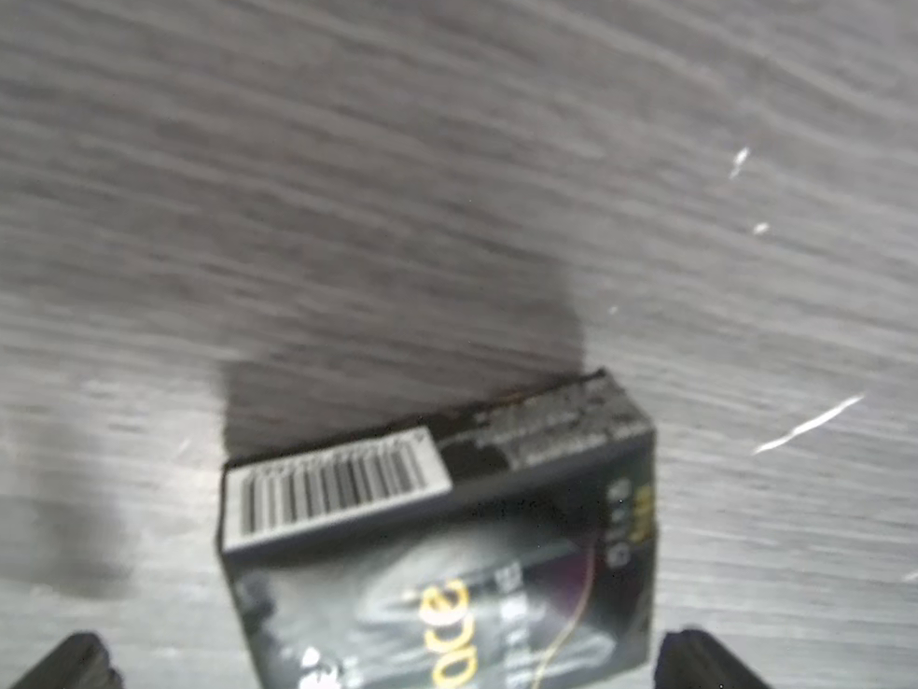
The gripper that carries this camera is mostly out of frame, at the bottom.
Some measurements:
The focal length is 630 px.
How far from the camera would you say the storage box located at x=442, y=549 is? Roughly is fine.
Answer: 84mm.
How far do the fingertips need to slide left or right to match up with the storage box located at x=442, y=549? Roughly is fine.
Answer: 9mm right.
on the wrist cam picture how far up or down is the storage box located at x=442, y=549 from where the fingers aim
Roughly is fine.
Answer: 24mm up.
